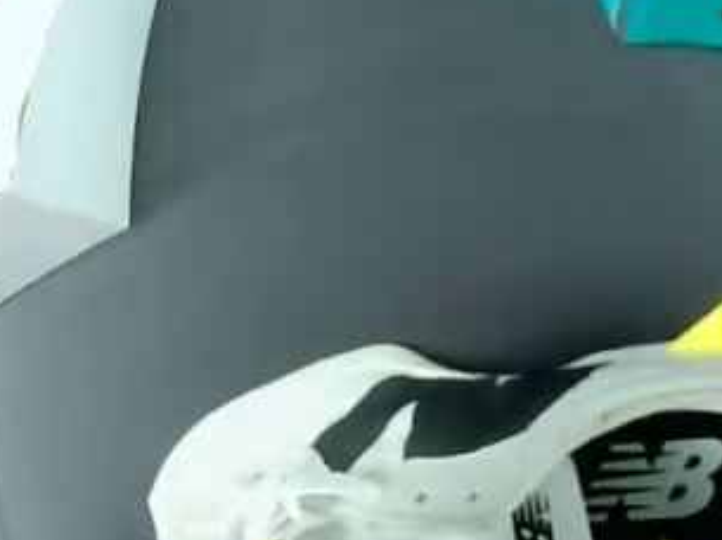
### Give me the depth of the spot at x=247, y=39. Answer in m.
0.296

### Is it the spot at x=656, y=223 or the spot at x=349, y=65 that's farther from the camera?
spot at x=349, y=65

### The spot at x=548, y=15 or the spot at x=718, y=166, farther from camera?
spot at x=548, y=15

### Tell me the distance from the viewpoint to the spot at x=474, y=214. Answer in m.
0.224

